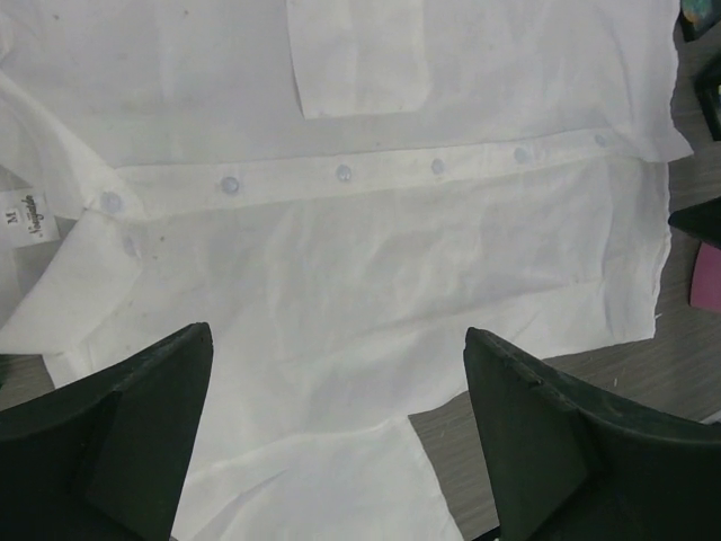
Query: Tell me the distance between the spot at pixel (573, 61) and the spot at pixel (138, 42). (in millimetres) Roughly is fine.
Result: Approximately 385 millimetres.
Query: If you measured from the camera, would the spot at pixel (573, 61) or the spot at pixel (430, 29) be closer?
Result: Pretty sure it's the spot at pixel (430, 29).
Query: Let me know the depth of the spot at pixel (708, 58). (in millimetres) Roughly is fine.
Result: 564 millimetres or so.
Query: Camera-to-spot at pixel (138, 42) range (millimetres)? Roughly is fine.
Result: It's 292 millimetres away.
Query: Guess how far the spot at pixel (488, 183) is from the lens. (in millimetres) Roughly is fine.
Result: I'd say 431 millimetres.
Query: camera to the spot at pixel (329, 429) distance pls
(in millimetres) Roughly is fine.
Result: 384 millimetres, roughly.
